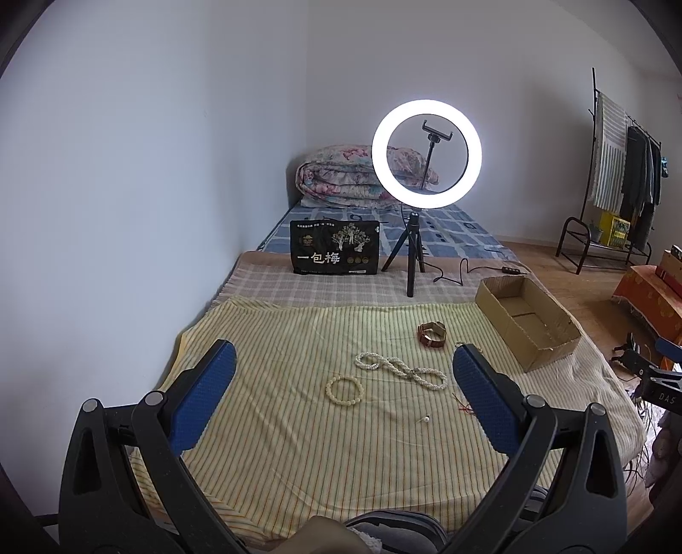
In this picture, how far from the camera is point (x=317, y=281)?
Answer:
67 cm.
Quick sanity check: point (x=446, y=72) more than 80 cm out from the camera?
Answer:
Yes.
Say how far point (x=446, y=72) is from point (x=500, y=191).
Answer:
98 cm
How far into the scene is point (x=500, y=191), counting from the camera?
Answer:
Depth: 169 cm.
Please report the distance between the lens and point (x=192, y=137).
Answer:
The camera is 43 cm from point (x=192, y=137).
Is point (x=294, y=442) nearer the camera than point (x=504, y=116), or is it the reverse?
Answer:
Point (x=294, y=442), by the look of it.
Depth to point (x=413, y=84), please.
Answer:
Roughly 140 cm.
